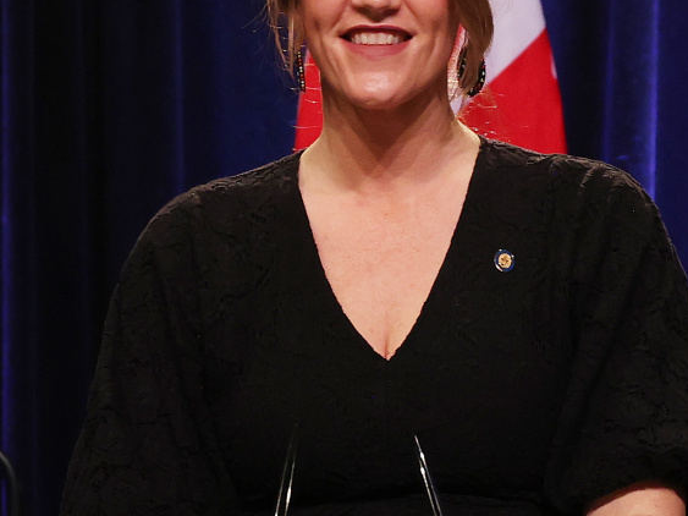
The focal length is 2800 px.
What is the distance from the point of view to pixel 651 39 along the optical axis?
18.6ft

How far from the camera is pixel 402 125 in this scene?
9.91 feet

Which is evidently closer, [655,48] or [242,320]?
[242,320]

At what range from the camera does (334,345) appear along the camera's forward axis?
112 inches

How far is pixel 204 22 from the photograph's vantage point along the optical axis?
6.03 metres

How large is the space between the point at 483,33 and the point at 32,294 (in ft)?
9.86

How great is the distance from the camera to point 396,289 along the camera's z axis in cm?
292

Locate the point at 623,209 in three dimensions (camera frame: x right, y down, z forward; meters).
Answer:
(0.29, -0.05, 2.92)

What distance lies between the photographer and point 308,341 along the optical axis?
286 cm

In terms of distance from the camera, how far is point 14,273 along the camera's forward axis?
5804mm

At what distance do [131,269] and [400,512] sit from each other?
436 millimetres

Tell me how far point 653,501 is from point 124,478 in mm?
514

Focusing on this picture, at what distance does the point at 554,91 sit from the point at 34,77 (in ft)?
3.69

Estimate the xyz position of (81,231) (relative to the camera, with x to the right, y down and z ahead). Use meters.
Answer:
(-0.55, -0.06, 5.90)

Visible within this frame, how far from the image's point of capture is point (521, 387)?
9.15ft

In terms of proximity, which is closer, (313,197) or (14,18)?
(313,197)

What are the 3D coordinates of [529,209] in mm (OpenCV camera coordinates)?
(198, -51, 2979)

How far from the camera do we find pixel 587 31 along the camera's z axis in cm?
586

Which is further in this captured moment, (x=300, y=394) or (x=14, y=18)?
(x=14, y=18)

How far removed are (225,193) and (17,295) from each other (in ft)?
9.10

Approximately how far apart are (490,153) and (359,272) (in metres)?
0.25
